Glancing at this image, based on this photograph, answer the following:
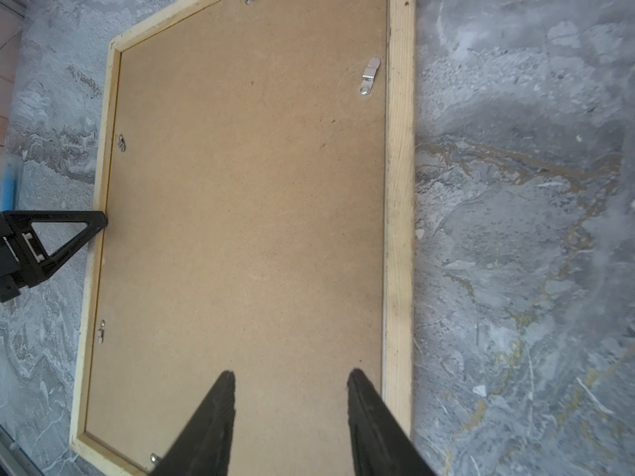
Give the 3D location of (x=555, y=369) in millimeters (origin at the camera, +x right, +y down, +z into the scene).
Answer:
(117, 61, 146)

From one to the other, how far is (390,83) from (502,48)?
0.203 ft

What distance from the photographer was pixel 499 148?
16.2 cm

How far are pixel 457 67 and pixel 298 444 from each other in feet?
0.84

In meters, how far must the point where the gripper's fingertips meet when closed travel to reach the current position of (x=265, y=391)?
0.12

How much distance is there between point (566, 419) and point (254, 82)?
0.28m

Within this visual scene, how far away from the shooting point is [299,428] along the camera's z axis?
18.8 cm

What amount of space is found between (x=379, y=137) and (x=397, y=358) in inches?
5.15

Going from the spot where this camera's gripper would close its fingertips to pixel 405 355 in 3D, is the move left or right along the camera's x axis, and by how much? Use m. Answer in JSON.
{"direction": "right", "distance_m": 0.061}

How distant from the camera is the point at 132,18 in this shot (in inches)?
12.22

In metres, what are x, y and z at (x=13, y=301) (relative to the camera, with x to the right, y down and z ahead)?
(-0.488, 0.096, 0.378)

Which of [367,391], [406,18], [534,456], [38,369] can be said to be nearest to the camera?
[367,391]

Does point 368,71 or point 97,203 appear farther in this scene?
point 97,203

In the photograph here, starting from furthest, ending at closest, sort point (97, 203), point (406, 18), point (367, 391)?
1. point (97, 203)
2. point (406, 18)
3. point (367, 391)

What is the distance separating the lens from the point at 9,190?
0.39m

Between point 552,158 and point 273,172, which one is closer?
point 552,158

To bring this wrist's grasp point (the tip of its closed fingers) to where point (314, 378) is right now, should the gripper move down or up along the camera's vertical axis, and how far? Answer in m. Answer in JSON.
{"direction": "down", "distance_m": 0.042}

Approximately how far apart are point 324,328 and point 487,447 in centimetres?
10.3

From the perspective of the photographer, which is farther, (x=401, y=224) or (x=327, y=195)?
(x=327, y=195)

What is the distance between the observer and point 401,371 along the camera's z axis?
162 millimetres

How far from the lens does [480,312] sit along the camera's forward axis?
15.9 centimetres

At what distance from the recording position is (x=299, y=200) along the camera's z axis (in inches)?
7.86

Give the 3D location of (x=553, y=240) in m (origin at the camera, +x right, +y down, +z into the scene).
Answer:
(0.120, 0.001, 0.150)

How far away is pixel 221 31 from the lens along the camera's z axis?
0.24 m

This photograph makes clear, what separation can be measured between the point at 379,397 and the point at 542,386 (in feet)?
0.39

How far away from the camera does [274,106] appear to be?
0.701 feet

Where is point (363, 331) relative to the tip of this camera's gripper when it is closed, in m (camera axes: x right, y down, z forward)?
(0.040, 0.008, 0.082)
